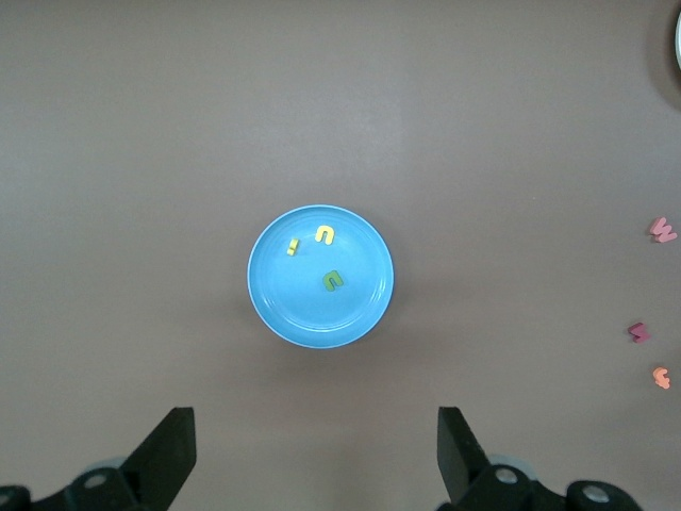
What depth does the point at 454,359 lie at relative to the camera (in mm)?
599

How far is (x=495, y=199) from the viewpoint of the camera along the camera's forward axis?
56.7 cm

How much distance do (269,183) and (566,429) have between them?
568mm

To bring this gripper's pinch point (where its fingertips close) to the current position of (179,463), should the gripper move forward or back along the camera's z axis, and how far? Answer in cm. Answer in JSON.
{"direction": "back", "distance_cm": 2.9}

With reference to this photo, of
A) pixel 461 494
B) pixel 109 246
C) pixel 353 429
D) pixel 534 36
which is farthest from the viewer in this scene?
pixel 353 429

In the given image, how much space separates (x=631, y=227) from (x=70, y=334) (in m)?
0.815

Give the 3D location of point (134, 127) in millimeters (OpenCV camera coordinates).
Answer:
(-283, -180, 553)

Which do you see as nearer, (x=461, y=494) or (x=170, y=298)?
(x=461, y=494)

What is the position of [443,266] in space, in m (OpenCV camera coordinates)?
(0.140, 0.009, 0.581)

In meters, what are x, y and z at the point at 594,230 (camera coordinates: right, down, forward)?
(0.351, -0.042, 0.573)

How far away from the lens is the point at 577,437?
0.617 m

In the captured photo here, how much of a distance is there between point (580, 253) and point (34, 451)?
85.7cm

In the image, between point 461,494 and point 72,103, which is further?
point 72,103

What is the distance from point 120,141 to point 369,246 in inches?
14.46

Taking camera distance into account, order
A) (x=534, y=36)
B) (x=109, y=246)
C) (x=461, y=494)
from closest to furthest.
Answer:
(x=461, y=494) → (x=534, y=36) → (x=109, y=246)

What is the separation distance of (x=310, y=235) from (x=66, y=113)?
1.204 feet

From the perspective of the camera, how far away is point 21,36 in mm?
536

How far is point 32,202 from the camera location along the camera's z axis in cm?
56.7

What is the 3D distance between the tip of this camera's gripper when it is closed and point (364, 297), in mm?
416

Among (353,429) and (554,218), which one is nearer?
(554,218)

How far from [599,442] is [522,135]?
47.1cm

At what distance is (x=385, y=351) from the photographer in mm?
598

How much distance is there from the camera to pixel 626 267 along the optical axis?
1.905 feet

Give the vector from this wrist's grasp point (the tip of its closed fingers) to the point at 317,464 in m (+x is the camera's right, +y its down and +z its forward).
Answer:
(-0.029, 0.248, 0.459)

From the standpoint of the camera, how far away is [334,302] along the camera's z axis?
0.582 m

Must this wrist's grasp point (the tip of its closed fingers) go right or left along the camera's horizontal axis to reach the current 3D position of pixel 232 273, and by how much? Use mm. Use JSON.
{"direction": "left", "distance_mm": 147}

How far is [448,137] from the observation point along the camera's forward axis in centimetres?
55.6
